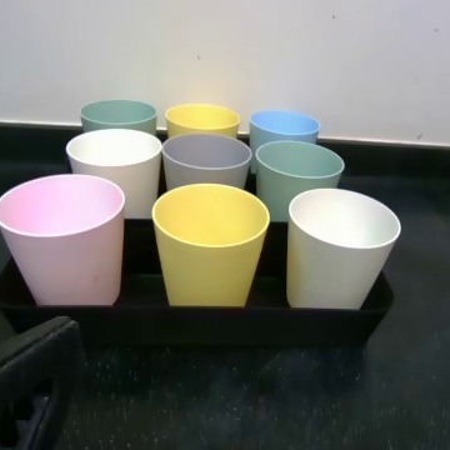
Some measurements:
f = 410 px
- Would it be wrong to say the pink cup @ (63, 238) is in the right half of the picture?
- yes
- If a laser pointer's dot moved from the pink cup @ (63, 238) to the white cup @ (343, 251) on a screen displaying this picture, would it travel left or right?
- right
